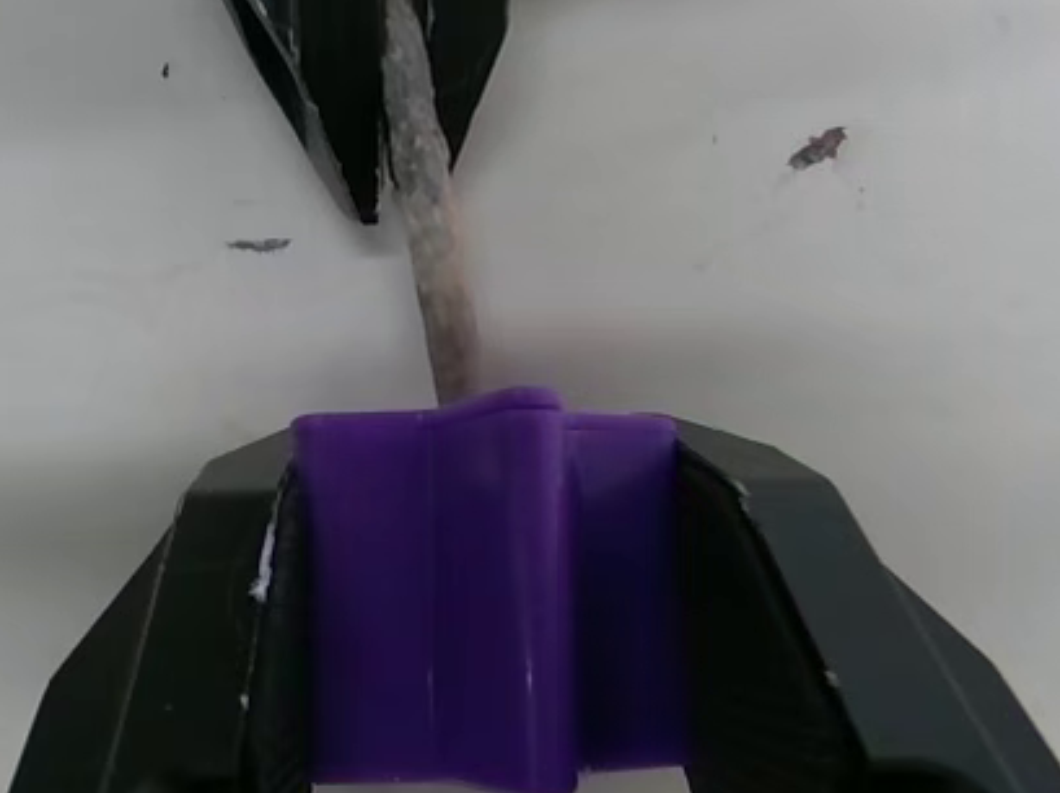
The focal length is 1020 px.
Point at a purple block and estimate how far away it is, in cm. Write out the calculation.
Location: (493, 537)
Edges: (483, 401), (494, 789)
Size in the image = √((494 − 483)² + (789 − 401)²) = 388 px
Physical size ≈ 2.8 cm
Distance = focal length × physical size / size in the image = 1020 × 2.8 / 388 = 7.4 cm
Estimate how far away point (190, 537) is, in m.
0.074
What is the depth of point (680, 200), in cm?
10.8
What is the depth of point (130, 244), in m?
0.104
